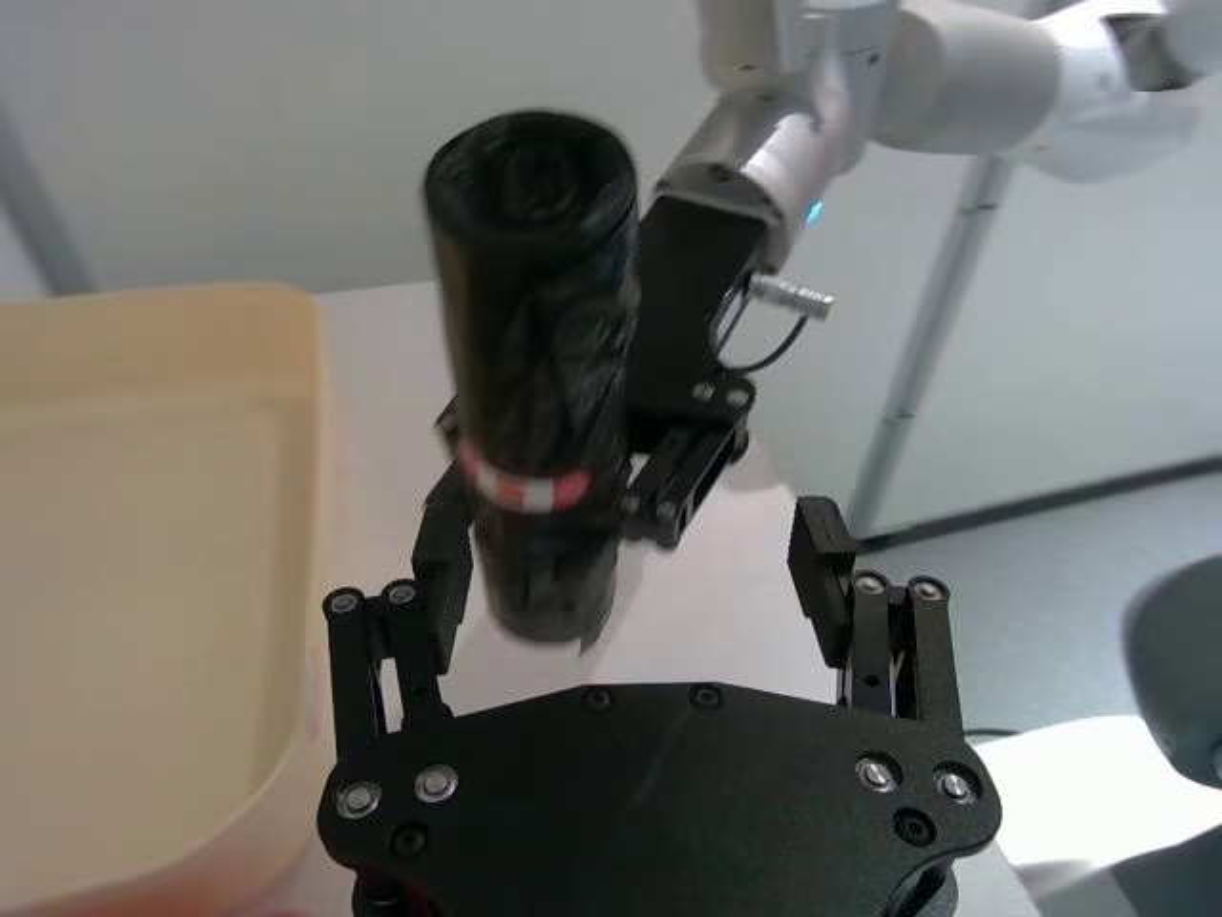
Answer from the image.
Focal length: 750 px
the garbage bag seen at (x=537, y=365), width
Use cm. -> around 3.4 centimetres
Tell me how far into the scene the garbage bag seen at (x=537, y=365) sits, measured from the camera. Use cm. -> around 13.9 centimetres
